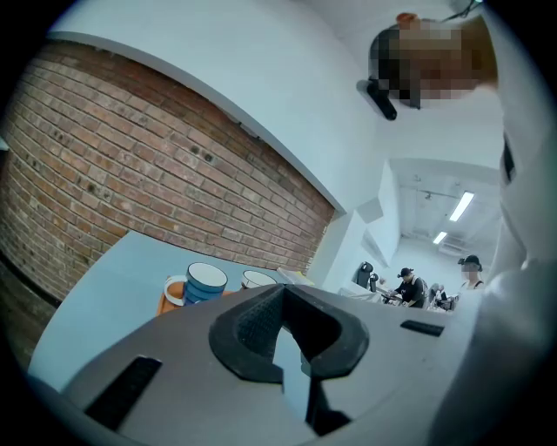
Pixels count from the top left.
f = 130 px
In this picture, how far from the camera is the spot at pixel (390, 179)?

110cm

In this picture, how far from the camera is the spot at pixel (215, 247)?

64cm

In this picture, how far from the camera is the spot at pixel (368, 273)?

213cm

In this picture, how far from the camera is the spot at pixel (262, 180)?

71cm

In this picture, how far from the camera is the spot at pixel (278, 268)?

91cm

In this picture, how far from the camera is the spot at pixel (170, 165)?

44cm

